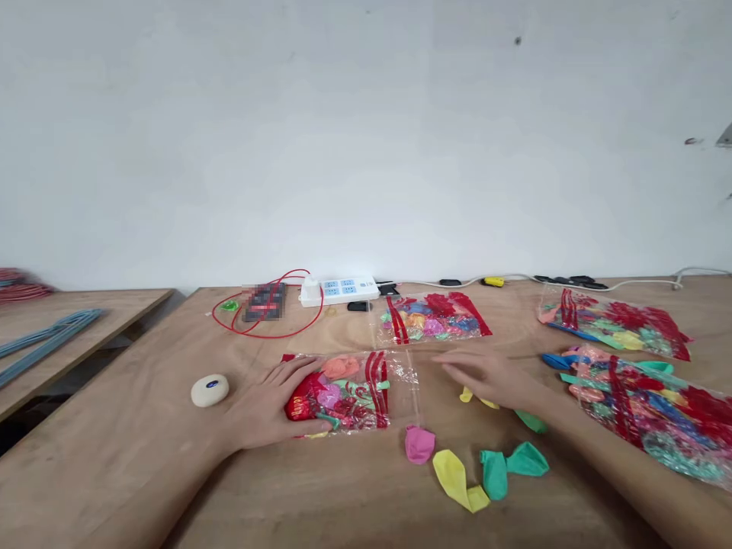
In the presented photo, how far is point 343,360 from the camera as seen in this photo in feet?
1.41

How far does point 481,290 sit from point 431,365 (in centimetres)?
32.5

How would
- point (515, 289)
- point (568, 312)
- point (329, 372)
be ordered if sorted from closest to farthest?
1. point (329, 372)
2. point (568, 312)
3. point (515, 289)

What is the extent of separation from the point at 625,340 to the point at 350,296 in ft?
1.85

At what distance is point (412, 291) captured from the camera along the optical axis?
2.029ft

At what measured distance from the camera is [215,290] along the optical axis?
0.69 m

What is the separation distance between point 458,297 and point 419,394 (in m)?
0.28

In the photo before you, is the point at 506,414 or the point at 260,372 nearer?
the point at 506,414

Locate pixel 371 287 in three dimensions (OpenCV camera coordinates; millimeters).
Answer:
(16, 44, 618)

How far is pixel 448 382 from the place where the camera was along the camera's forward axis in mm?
385

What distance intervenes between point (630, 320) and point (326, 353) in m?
0.61

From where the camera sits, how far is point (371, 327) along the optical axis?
502 mm

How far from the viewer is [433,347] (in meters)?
0.45

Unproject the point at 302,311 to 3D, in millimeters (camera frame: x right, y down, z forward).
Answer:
(-151, 117, 589)

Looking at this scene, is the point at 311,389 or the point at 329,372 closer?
the point at 311,389

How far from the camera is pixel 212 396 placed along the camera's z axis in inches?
15.10

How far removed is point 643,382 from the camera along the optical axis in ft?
1.15

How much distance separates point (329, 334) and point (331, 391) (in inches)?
6.65

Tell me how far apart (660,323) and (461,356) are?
1.512ft

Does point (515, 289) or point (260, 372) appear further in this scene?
point (515, 289)

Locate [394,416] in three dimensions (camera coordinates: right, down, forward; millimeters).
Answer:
(42, 277, 354)

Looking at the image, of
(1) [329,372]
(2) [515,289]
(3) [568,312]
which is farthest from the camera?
(2) [515,289]

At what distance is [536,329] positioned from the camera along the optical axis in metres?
0.49
